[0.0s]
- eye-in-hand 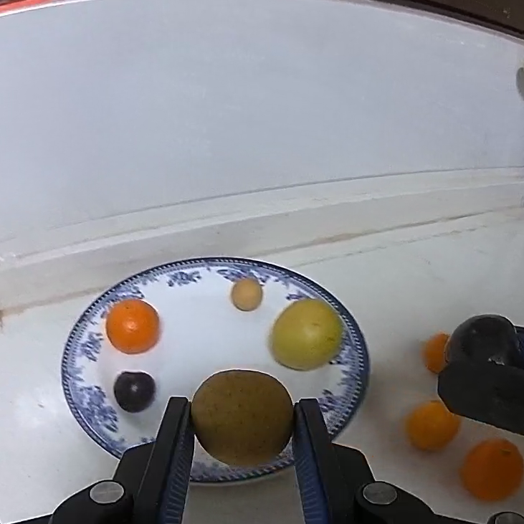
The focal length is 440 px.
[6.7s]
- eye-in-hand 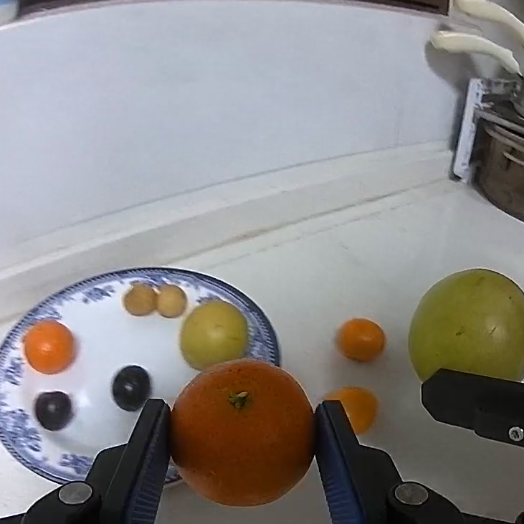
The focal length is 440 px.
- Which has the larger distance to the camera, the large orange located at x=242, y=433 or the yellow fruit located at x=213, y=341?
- the yellow fruit
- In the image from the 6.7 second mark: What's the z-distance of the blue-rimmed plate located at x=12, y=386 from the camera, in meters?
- 0.288 metres
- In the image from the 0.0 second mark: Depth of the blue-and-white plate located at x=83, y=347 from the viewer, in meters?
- 0.308 metres
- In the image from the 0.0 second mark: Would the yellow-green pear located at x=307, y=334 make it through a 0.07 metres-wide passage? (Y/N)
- Y
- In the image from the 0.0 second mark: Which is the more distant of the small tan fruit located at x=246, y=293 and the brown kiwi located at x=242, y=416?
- the small tan fruit
